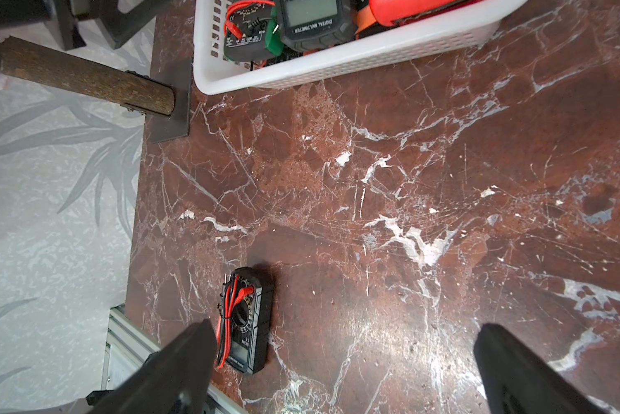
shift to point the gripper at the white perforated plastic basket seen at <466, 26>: right 0.074 m, then up 0.088 m
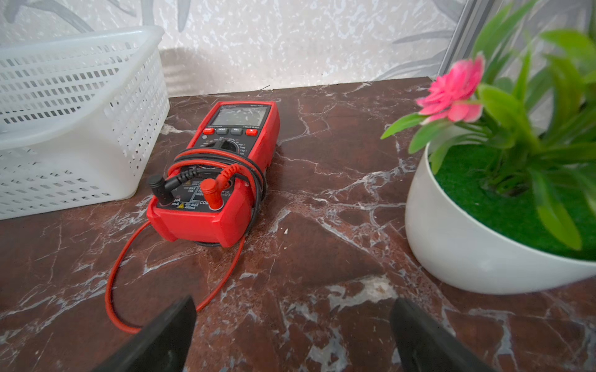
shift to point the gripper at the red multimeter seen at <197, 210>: left 0.069 m, then up 0.005 m
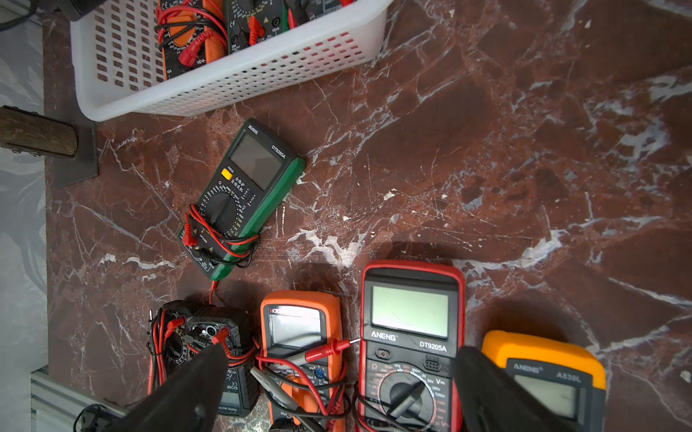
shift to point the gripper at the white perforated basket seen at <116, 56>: left 0.262 m, then up 0.119 m
